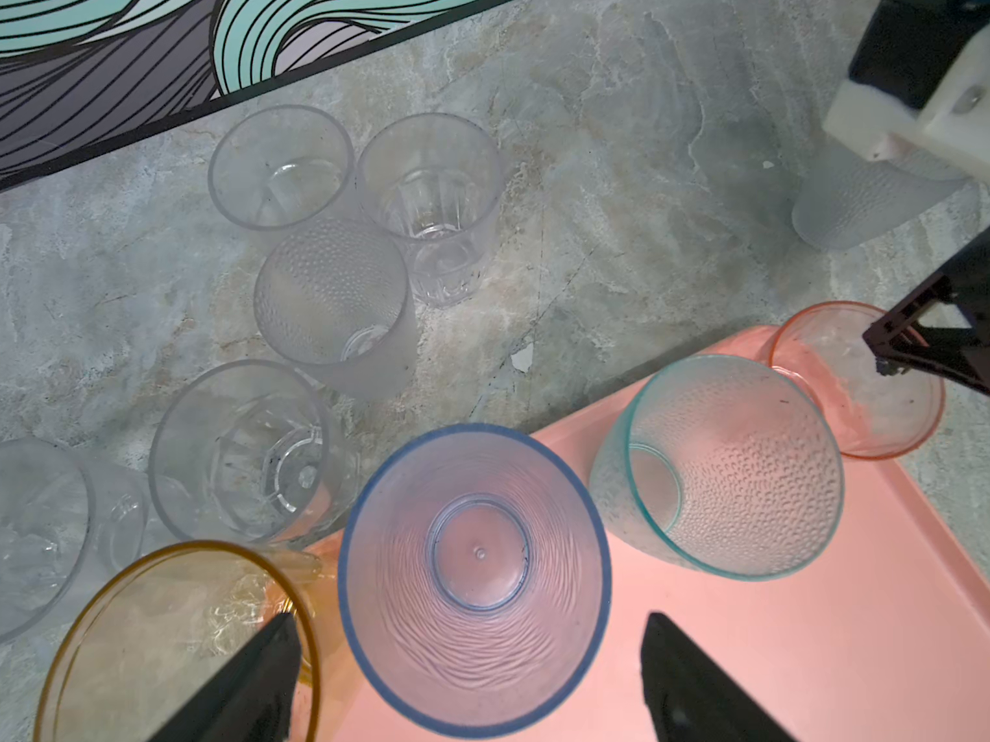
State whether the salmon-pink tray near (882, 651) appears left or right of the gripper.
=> Right.
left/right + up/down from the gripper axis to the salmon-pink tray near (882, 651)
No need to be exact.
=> 0.23 m right, 0.15 m down.
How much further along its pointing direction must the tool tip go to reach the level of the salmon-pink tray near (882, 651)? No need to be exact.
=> 0.09 m.
